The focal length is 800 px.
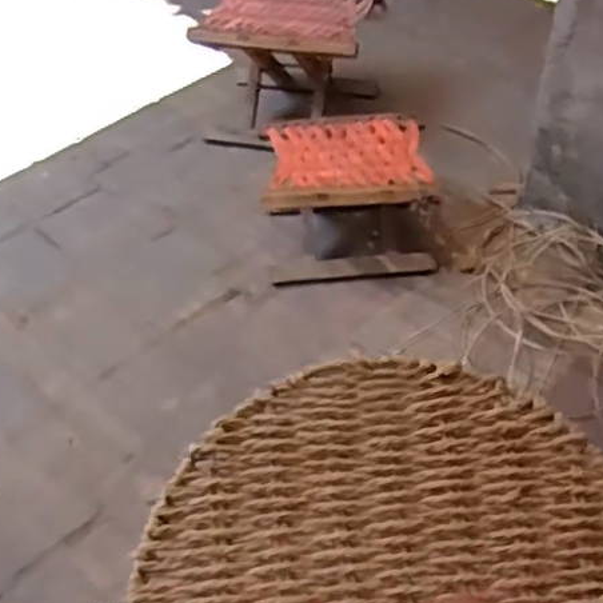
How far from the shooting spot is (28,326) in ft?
4.32

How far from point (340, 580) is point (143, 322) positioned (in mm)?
973

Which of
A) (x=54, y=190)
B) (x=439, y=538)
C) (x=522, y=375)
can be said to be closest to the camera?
(x=439, y=538)

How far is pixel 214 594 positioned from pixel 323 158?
3.391 ft

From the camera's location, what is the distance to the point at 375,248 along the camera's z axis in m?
1.47

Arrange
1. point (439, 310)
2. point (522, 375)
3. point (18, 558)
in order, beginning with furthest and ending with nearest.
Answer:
point (439, 310) > point (522, 375) > point (18, 558)

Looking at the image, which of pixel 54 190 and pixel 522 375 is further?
pixel 54 190

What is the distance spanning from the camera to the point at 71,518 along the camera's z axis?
1.13 m

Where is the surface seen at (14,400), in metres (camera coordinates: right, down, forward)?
(-0.442, 0.156, 1.241)

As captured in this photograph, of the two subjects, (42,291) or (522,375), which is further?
(42,291)

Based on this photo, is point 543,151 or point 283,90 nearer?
point 543,151

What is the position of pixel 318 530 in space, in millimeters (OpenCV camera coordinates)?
(9, 124, 420)

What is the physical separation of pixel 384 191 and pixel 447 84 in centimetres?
89.8

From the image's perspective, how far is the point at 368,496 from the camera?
0.43 metres

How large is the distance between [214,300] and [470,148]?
0.69 metres

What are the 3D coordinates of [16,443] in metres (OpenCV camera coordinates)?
(-0.414, 0.209, 1.167)

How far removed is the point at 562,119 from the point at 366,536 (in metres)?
1.09

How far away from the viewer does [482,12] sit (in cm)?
209.5

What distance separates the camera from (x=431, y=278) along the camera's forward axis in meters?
1.40

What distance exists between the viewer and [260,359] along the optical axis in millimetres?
1301

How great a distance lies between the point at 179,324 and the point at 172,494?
35.97 inches

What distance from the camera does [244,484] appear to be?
0.43 metres

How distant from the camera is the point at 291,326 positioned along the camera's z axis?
53.19 inches
